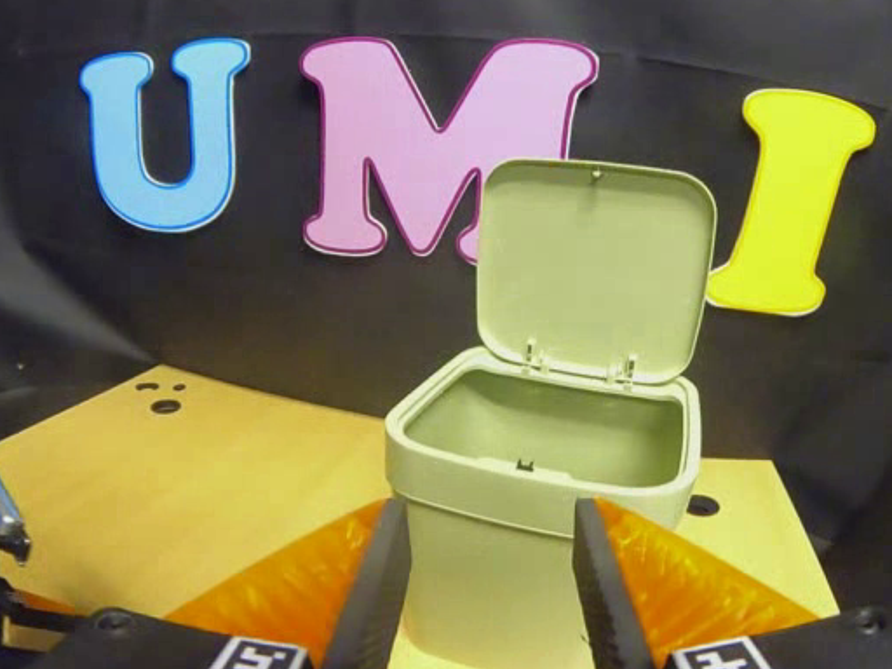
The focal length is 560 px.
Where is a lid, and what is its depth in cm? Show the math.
Pixel: (598, 229)
Edges: (480, 256), (705, 281)
Size in the image = √((705 - 480)² + (281 - 256)²) = 226 px
Physical size ≈ 19.2 cm
Distance = focal length × physical size / size in the image = 560 × 19.2 / 226 = 47.6 cm
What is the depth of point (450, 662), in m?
0.378
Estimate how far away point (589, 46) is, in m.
0.566
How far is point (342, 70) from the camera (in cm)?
62.1
